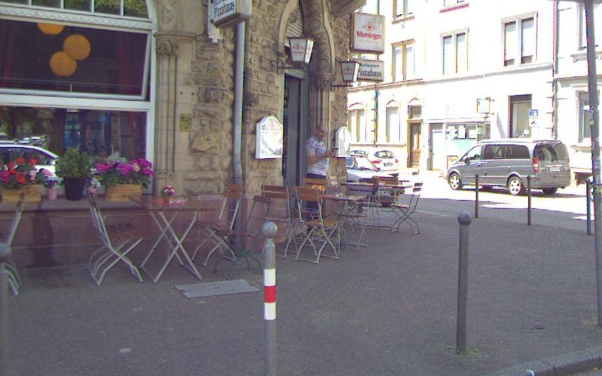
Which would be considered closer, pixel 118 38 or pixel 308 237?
pixel 118 38

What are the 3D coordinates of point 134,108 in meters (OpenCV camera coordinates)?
(-2.04, -0.94, 7.94)

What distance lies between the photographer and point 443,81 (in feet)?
108

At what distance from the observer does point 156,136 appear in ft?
25.7

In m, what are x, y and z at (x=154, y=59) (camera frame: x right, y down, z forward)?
(-1.77, -1.50, 7.79)

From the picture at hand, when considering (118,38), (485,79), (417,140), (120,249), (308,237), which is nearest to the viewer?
(120,249)

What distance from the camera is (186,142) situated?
7.85 meters

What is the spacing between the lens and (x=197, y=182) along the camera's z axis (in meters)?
7.99

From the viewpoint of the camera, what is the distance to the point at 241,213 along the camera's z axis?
8370mm

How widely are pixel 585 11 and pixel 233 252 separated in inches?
189

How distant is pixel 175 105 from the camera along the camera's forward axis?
775cm

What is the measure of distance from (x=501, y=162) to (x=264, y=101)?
15828 mm

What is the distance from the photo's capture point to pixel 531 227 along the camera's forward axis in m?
11.6

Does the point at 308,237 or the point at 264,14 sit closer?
the point at 264,14

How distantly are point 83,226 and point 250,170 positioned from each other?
2.26 meters

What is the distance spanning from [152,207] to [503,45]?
85.1 ft

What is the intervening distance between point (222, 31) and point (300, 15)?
3.06 meters

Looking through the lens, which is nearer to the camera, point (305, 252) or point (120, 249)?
point (120, 249)

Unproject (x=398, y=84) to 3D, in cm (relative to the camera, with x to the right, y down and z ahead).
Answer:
(557, -567, 3636)

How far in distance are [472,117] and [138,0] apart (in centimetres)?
2543

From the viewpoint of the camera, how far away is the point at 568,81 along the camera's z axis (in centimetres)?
2575

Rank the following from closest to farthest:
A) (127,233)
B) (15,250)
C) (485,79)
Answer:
(15,250)
(127,233)
(485,79)

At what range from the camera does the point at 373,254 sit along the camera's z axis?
8.29 metres
